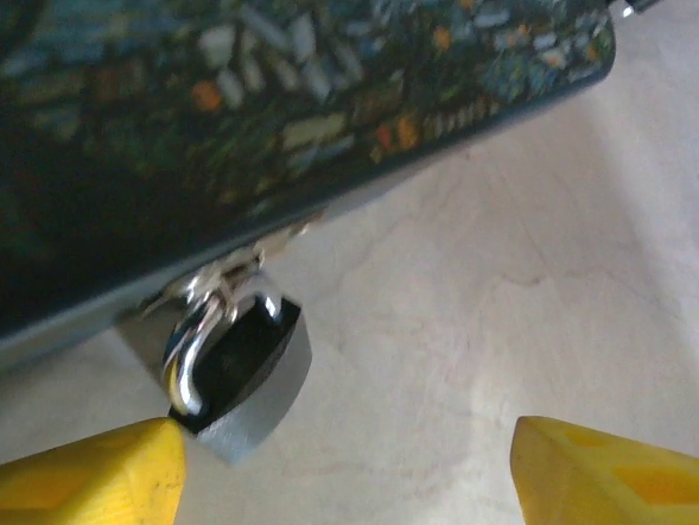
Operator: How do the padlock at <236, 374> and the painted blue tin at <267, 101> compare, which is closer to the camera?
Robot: The nearer one is the painted blue tin.
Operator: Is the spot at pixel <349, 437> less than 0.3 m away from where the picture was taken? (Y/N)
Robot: Y
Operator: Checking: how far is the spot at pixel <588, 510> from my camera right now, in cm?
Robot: It's 6.3 cm away.
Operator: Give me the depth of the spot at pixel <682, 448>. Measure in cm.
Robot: 20.4 cm, roughly.
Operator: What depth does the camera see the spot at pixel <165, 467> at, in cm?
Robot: Estimated at 7.8 cm.
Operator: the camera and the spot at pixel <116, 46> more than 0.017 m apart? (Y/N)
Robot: Y
